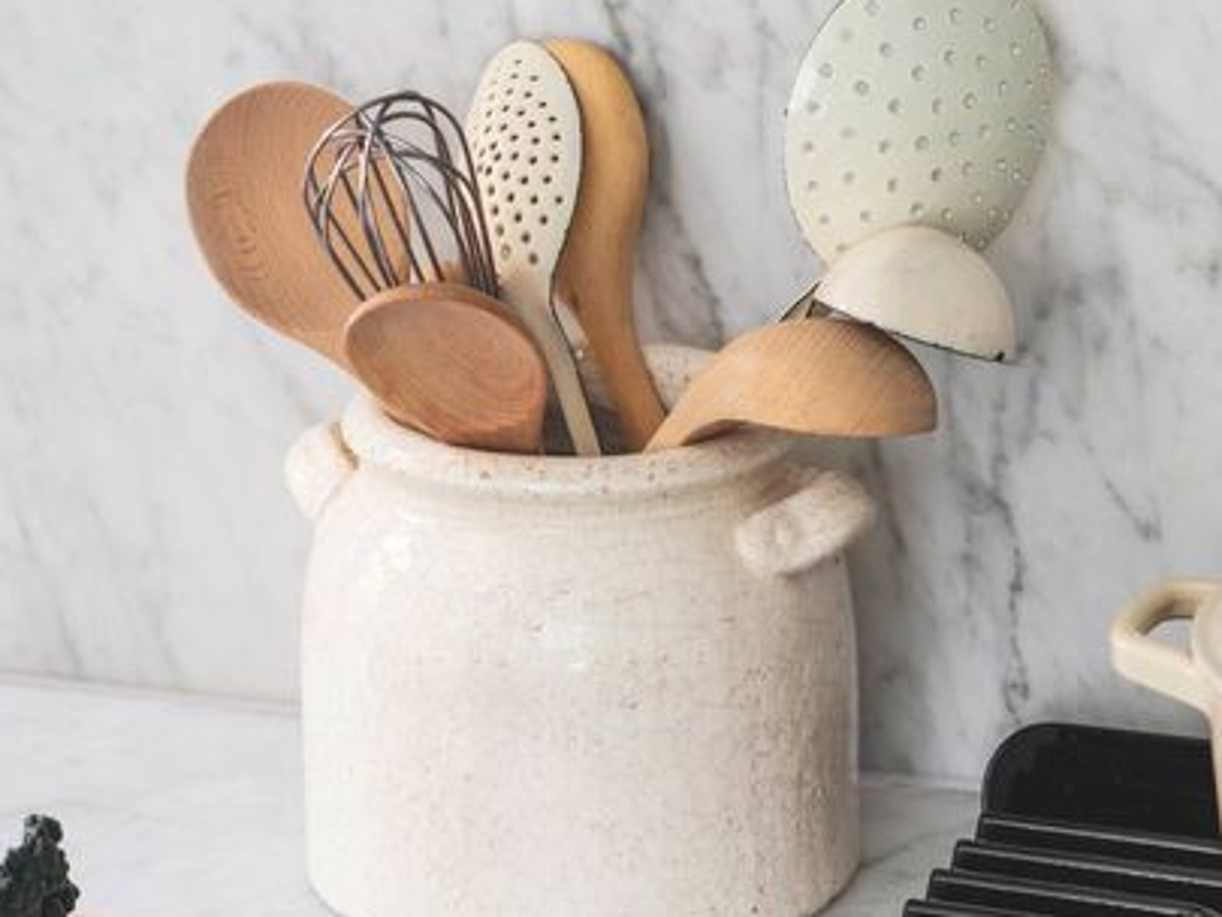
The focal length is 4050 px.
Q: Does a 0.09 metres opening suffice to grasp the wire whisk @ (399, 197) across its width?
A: Yes
